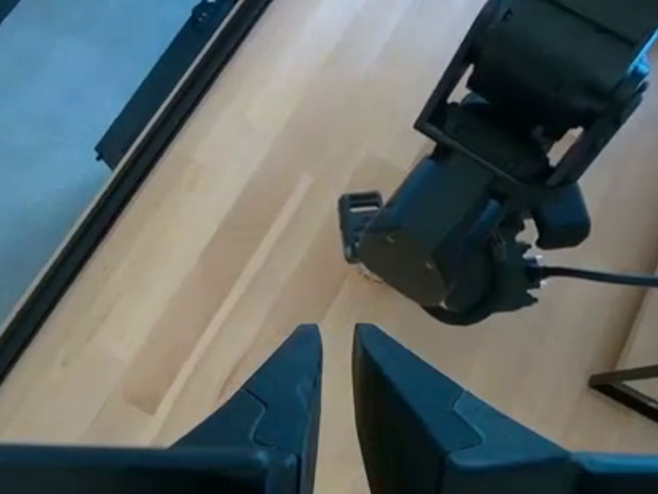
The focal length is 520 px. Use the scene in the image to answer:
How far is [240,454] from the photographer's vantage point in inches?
1.36

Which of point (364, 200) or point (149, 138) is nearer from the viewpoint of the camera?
point (364, 200)

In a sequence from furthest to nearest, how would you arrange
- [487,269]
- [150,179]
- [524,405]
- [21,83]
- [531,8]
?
[21,83]
[150,179]
[524,405]
[487,269]
[531,8]

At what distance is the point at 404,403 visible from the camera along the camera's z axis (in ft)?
0.234

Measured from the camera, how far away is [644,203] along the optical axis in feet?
1.797

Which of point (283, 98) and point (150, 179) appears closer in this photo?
point (150, 179)

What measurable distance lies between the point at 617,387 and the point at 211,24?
91.1 centimetres

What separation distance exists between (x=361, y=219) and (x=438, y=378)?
316 millimetres

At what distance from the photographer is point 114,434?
0.459m

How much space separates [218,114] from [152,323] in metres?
0.241

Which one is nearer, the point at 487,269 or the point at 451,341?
the point at 487,269

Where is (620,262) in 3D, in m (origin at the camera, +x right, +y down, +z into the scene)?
(0.283, 0.016, 0.527)

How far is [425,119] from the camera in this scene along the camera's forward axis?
0.285 metres

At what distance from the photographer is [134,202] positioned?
0.534 m

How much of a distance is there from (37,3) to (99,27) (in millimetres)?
247

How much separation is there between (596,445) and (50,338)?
0.518m

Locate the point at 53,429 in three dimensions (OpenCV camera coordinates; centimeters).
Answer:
(-25.8, 17.1, 45.8)

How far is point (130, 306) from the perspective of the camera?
0.498 metres

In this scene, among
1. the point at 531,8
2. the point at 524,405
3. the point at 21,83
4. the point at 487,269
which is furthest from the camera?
the point at 21,83

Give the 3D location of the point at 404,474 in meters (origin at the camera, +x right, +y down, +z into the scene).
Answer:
(0.010, 0.031, 0.071)

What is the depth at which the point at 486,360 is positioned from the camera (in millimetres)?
493

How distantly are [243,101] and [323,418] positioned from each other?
0.348 meters

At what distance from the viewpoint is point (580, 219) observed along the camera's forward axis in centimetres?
38.9
